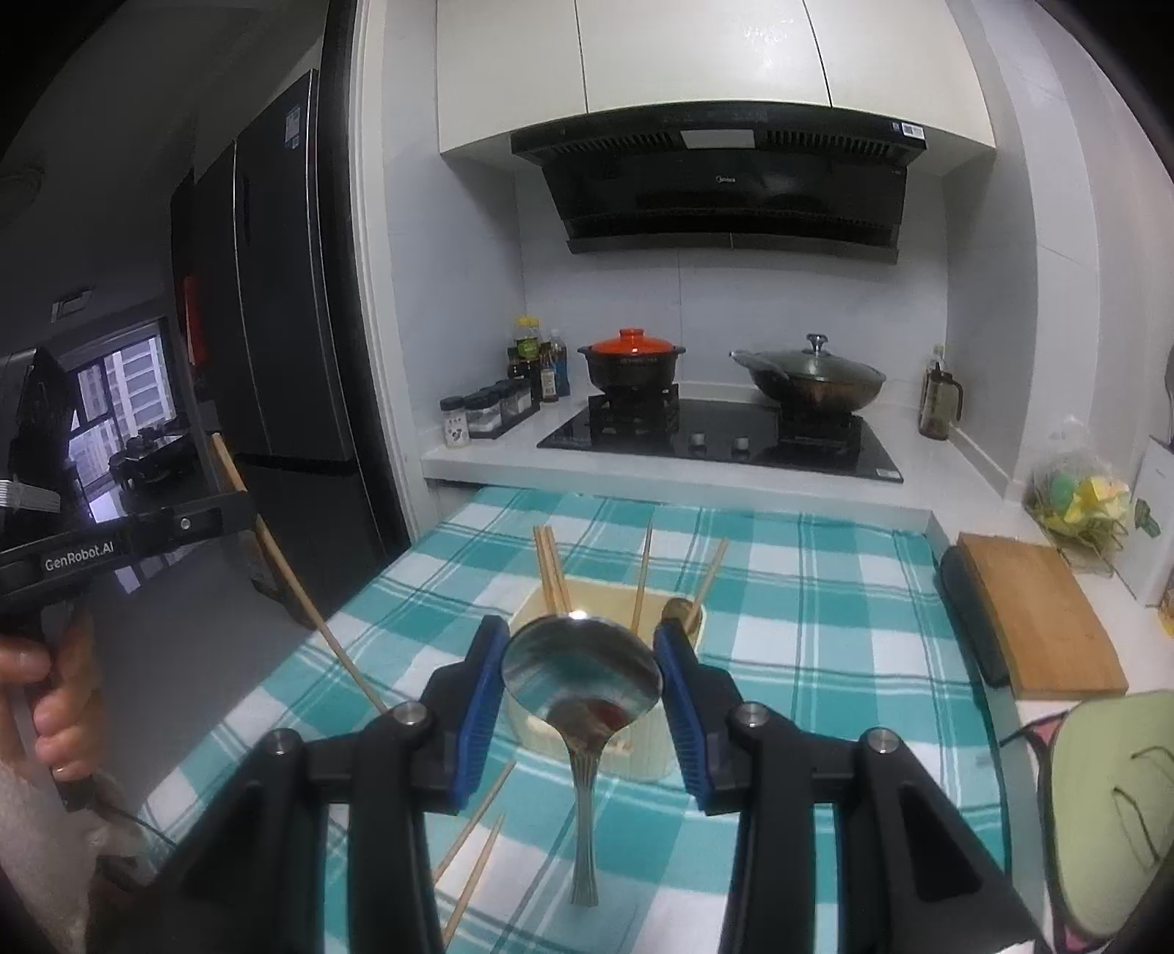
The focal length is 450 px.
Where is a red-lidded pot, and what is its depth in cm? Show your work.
Location: (633, 362)
Edge pixels: (587, 366), (678, 355)
Apparent size = √((678 - 587)² + (366 - 355)²) = 92 px
True size ≈ 20.4 cm
Distance from the camera = focal length × true size / apparent size = 450 × 20.4 / 92 = 99.8 cm
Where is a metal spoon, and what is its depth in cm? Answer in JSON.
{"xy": [588, 677], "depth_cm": 10.1}
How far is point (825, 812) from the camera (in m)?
0.274
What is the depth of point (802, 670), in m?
0.431
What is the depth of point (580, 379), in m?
1.343
